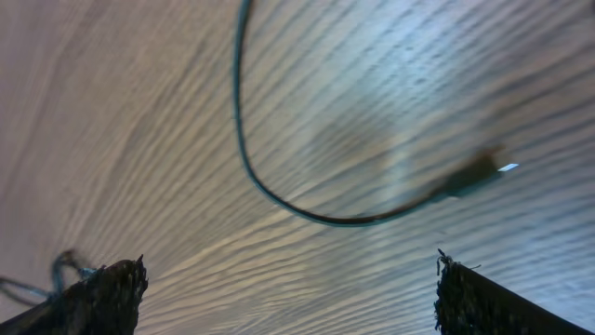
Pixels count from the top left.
[request] From the camera, how far is the spot at (202, 73) (cm)?
[reply] That's 20.8 cm.
[request] The spot at (501, 197) — depth (cm)?
[reply] About 14.8 cm from the camera.
[request] What is the distance between the camera and the spot at (518, 45) (cm)?
[reply] Approximately 12.9 cm.
